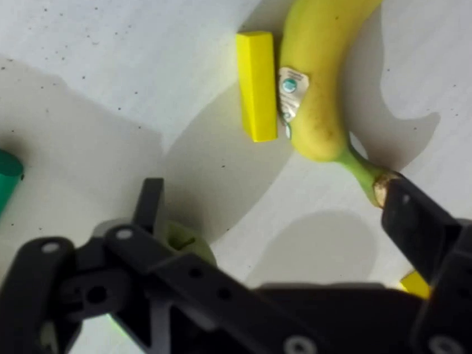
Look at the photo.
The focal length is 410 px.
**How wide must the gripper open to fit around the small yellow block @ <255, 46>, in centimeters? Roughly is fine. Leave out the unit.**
2

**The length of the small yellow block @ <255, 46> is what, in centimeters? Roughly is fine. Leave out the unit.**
6

